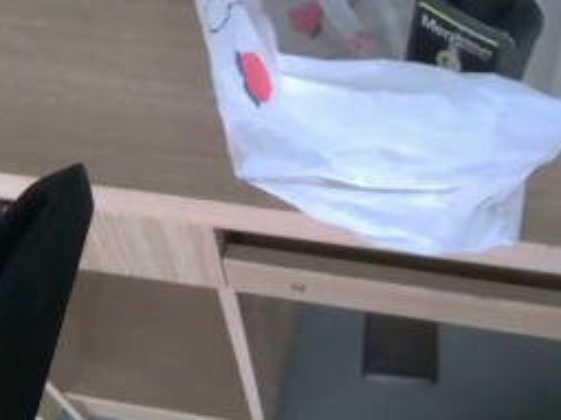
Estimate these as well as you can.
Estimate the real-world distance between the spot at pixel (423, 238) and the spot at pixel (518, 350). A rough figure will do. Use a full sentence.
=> The segment joining the spot at pixel (423, 238) and the spot at pixel (518, 350) has a length of 827 mm.
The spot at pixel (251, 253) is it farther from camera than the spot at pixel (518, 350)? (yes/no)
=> no
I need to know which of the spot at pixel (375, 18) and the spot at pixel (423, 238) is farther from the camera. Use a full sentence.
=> Between the spot at pixel (375, 18) and the spot at pixel (423, 238), the one lying at greater depth is the spot at pixel (375, 18).
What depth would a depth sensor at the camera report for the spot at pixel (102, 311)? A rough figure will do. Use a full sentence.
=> Seen from the camera, the spot at pixel (102, 311) lies at a depth of 1034 mm.
